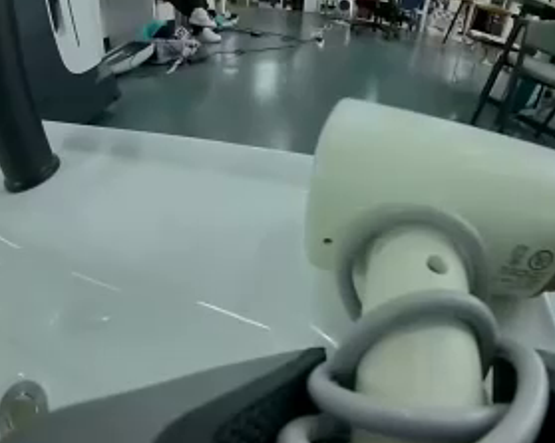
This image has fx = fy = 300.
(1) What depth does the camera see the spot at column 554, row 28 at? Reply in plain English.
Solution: That's 0.68 metres.
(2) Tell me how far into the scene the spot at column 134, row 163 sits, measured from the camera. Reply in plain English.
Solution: Somewhere near 0.22 metres.
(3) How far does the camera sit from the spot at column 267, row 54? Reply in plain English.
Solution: 2.26 metres or so.
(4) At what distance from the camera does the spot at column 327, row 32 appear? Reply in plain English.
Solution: About 3.11 metres.
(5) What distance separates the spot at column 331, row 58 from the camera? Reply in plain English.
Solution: Somewhere near 2.25 metres.
